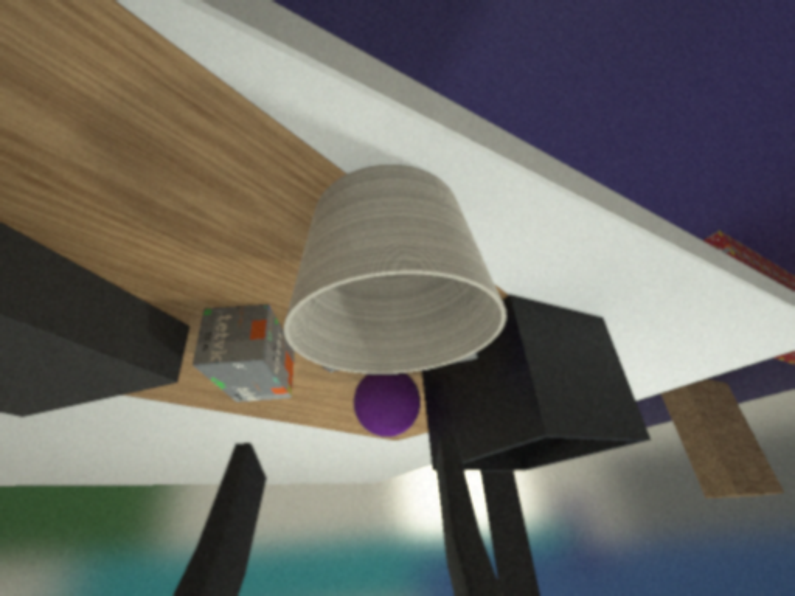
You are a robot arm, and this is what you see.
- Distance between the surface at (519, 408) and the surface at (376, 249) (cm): 17.6 centimeters
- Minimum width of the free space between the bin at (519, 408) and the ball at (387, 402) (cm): 0.6 centimeters
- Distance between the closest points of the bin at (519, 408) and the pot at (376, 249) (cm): 7.4 centimeters
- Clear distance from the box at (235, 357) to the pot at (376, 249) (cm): 6.9 centimeters
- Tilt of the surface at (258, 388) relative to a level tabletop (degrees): 0°
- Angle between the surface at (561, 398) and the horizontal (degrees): 90°
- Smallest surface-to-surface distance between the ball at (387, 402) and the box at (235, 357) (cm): 6.8 centimeters
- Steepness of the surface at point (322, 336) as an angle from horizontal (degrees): 81°
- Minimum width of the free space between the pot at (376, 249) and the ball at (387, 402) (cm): 14.1 centimeters
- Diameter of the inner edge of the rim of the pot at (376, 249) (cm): 9.8 centimeters
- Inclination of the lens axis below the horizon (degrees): 31°
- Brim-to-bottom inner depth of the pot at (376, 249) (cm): 6.2 centimeters
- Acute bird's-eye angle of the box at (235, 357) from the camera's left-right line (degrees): 89°
